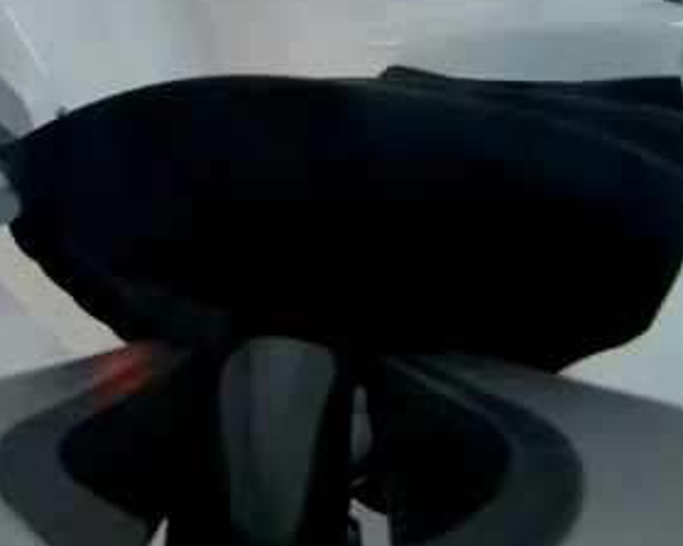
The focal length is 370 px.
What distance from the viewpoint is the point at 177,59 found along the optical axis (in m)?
0.549

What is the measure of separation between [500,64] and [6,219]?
0.331 m

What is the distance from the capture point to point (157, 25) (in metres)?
0.497

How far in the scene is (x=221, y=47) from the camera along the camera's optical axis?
0.464m

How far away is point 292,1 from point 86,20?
1.821 feet

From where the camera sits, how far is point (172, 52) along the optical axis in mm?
537

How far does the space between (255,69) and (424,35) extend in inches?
11.05

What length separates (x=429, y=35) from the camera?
0.278 meters

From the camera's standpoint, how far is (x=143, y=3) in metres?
0.470

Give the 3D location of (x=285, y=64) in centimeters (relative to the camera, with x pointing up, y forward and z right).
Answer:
(26.8, 42.3, -6.8)

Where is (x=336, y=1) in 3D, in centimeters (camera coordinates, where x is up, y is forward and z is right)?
(27.5, 31.3, 0.4)

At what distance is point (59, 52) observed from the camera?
55.2 cm

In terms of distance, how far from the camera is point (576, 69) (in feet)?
0.741

